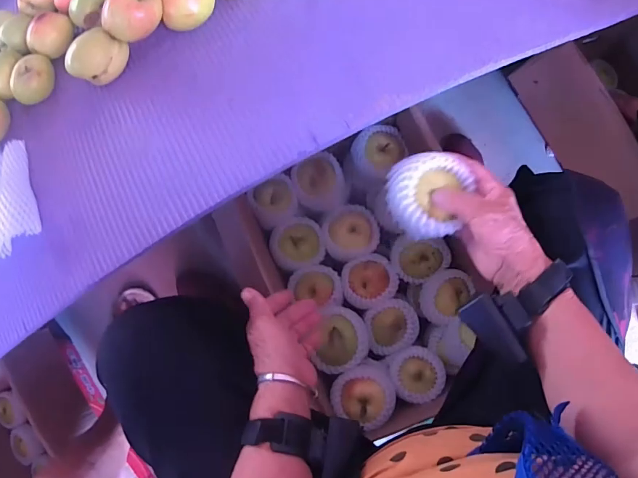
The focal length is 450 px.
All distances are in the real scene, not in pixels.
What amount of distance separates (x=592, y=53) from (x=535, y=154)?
0.334m

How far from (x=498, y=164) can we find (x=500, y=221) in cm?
47.5

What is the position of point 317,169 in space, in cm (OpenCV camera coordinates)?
(-0.3, -10.6, 66.9)

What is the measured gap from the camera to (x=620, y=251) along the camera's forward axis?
0.355 meters

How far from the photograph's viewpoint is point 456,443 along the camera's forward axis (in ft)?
1.121

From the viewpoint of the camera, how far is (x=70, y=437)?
552 millimetres

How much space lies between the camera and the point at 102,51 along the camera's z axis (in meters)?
0.391

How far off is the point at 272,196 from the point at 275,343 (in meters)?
0.319

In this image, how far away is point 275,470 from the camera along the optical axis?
0.327 m

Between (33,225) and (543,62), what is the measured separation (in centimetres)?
76.2

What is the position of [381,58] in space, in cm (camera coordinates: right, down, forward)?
(5.9, -18.1, 41.4)

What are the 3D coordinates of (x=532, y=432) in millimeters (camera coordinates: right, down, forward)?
(139, 123, 246)

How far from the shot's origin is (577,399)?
308 mm

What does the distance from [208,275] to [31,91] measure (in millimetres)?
487

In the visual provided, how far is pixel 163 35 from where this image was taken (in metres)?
0.440

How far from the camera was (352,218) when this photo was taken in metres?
0.659

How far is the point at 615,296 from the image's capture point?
350 millimetres
